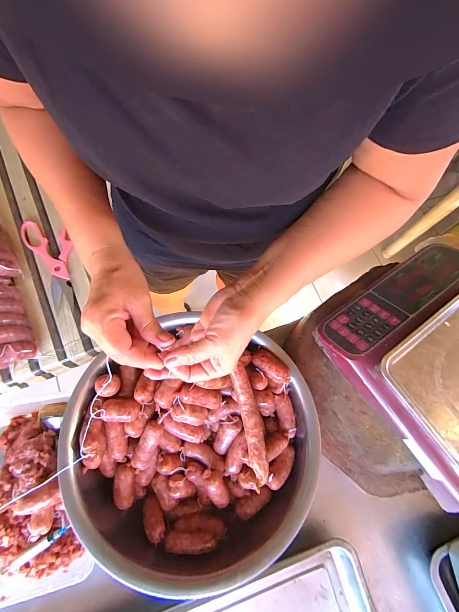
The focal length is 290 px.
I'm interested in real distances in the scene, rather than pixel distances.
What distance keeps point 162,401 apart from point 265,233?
0.925 feet

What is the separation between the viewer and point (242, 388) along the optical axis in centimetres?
44.7

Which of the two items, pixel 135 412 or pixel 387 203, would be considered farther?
pixel 135 412

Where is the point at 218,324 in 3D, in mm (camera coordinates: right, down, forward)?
(-11, 19, 291)

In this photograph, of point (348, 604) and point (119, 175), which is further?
point (348, 604)

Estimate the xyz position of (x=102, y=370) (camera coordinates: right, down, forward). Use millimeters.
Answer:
(-198, 102, 450)

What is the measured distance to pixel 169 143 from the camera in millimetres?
215

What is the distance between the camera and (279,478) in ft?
1.467

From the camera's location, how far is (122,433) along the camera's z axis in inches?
17.44

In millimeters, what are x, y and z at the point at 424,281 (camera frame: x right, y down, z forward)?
(342, -42, 531)

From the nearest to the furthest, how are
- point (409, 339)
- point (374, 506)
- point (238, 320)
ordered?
point (238, 320), point (409, 339), point (374, 506)

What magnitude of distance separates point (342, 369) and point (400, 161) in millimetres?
311

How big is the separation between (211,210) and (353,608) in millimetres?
652

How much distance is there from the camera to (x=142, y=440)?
1.442ft

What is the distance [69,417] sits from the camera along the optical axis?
41.4cm

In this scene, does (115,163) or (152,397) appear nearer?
(115,163)

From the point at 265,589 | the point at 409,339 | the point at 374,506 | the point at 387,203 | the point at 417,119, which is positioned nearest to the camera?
the point at 417,119

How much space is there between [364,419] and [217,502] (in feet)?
0.902

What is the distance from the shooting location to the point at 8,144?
1.953 ft

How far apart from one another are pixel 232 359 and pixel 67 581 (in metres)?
0.403

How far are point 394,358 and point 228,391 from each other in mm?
253

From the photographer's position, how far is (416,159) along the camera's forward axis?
0.265 metres

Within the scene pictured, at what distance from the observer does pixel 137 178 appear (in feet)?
0.815
